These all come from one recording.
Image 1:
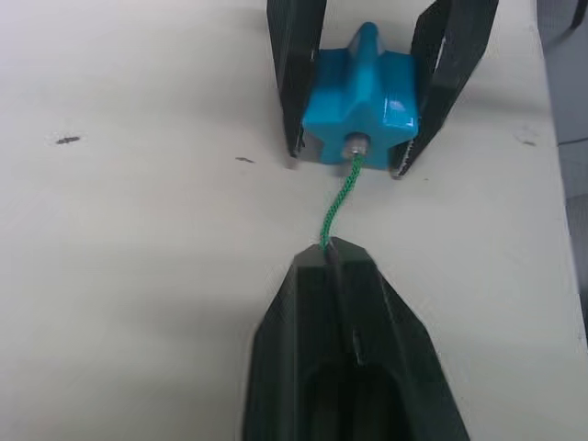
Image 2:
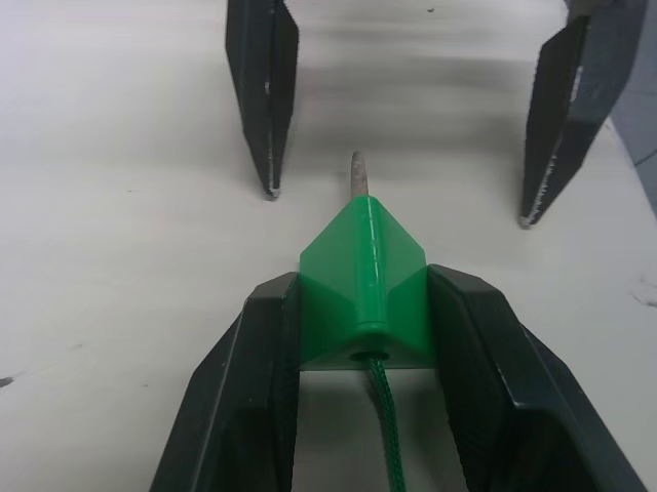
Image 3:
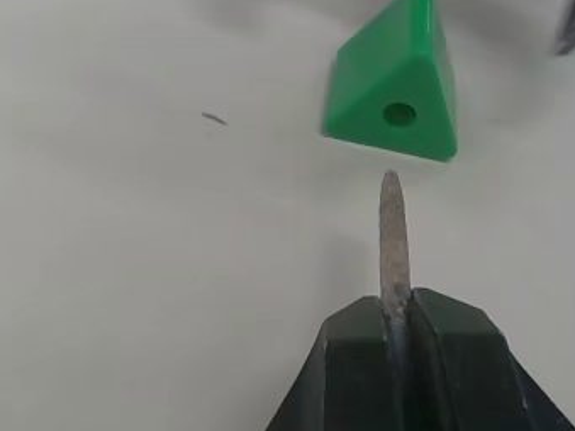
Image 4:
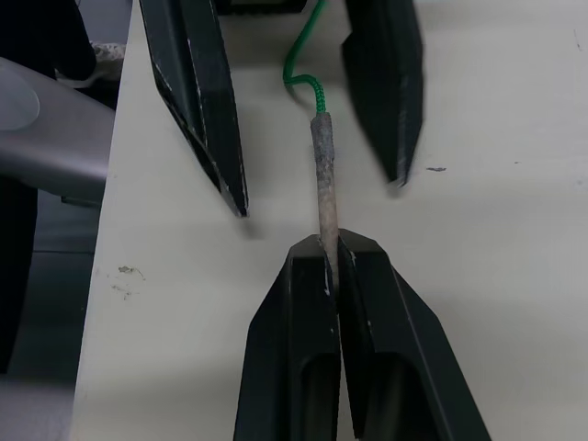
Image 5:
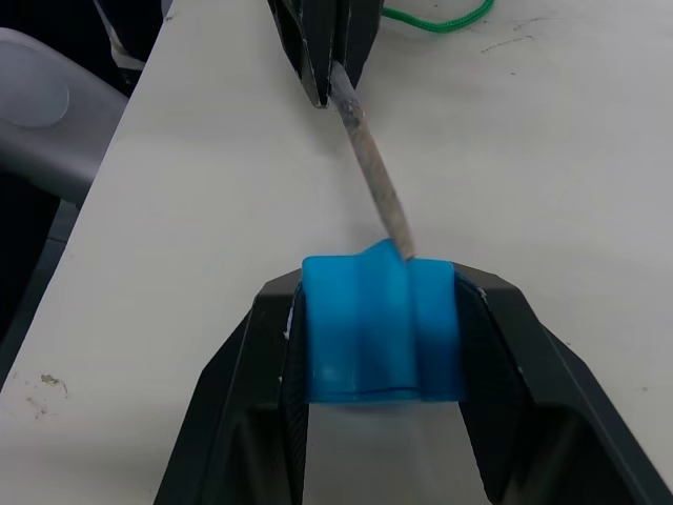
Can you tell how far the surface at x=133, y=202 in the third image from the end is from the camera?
I'd say 0.140 m.
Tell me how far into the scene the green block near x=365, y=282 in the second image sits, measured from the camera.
Roughly 0.075 m from the viewpoint.
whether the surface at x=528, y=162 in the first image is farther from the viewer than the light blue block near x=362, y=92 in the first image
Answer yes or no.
yes
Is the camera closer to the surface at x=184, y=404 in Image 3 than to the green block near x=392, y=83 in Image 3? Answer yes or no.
yes
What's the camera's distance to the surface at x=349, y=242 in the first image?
Depth: 0.105 m.
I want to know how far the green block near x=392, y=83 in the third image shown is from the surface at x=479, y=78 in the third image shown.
They're about 0.047 m apart.
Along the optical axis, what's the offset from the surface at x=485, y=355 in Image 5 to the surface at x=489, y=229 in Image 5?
Around 0.043 m deeper.
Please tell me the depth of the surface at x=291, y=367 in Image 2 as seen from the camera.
Looks like 0.073 m.
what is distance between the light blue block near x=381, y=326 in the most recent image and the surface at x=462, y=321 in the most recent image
approx 0.016 m
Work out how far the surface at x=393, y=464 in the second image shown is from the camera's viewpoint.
That's 0.077 m.
